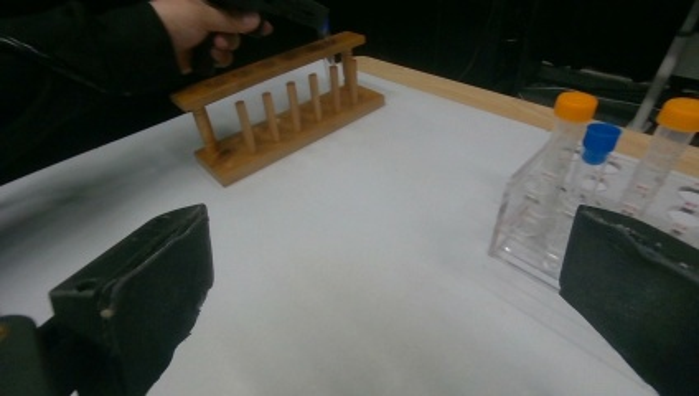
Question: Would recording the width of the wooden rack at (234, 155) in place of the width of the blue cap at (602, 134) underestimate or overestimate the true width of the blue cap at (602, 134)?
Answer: Overestimate

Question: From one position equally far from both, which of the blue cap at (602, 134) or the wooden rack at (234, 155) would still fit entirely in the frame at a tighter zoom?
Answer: The blue cap

